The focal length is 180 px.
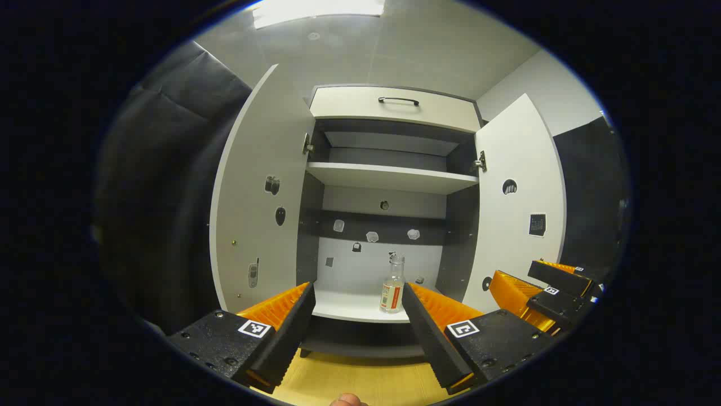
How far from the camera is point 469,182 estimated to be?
0.440m

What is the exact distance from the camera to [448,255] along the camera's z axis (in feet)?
1.879

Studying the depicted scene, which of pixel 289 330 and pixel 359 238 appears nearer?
pixel 289 330

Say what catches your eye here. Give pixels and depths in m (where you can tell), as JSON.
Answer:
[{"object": "dark handle", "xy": [415, 102], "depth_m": 0.435}, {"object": "small clear glass bottle", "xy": [392, 285]}]

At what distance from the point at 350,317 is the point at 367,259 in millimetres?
284

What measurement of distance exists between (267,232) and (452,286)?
55.6cm

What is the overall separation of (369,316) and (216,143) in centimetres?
89.8

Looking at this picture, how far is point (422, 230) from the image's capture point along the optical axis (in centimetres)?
65.4

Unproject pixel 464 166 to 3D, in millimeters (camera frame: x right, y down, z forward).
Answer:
(343, -151, 506)

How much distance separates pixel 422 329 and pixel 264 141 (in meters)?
0.316

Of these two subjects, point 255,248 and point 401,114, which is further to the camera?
point 401,114

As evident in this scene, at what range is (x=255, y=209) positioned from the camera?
0.788 ft

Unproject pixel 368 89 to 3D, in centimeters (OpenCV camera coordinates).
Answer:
(2.8, -42.6, 46.2)

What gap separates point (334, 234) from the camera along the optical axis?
66.6cm

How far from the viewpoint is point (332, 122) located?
47.8 centimetres

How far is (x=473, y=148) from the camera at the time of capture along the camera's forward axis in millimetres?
440

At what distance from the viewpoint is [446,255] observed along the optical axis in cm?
58.8

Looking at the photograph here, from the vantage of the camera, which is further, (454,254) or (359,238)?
(359,238)
